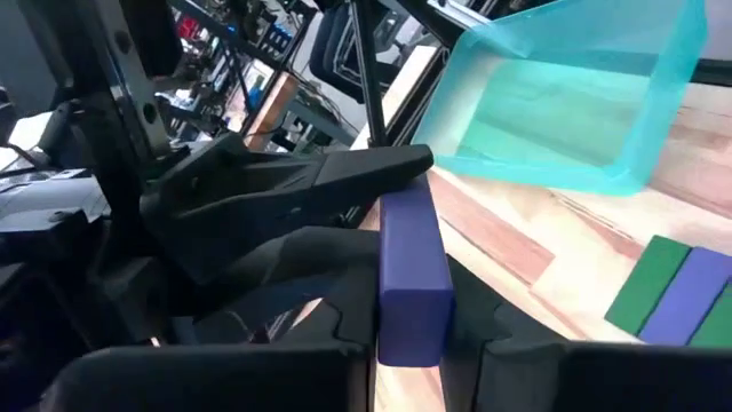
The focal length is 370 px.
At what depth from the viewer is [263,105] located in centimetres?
152.3

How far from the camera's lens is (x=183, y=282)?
4.92 inches

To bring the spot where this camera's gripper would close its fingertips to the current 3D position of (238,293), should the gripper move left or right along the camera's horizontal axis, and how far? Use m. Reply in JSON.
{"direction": "left", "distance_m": 0.053}

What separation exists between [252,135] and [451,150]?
1174 millimetres

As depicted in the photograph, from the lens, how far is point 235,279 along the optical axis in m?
0.127

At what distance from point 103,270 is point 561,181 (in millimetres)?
352

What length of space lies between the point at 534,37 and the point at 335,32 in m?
1.506

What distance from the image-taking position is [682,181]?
0.287 meters

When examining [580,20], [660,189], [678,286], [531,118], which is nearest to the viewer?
[678,286]

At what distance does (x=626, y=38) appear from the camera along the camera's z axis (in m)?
0.359

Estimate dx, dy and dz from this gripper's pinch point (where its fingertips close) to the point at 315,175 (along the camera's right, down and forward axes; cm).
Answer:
(-2.6, -2.9, 0.2)

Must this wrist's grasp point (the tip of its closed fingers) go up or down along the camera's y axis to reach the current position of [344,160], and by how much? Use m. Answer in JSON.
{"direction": "up", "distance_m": 0.034}

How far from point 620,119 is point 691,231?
12.5cm

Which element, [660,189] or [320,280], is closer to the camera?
[320,280]

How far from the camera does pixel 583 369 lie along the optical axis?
0.038 m

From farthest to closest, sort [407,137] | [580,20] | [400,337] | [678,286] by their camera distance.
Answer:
[407,137]
[580,20]
[678,286]
[400,337]

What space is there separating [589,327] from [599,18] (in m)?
0.293

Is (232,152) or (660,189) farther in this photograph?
(660,189)

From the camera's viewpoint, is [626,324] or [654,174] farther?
[654,174]

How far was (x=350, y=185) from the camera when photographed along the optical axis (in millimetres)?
108

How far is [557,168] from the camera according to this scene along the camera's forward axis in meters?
0.317

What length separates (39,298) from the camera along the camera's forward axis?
0.098 m

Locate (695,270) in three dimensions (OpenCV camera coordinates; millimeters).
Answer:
(223, 42, 250)

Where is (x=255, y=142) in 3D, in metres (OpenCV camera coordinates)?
(-0.461, -0.272, 1.513)

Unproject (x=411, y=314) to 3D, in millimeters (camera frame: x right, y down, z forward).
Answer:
(9, 22, 77)

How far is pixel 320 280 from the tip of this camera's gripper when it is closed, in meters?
0.029

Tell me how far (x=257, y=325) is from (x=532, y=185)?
0.344 meters
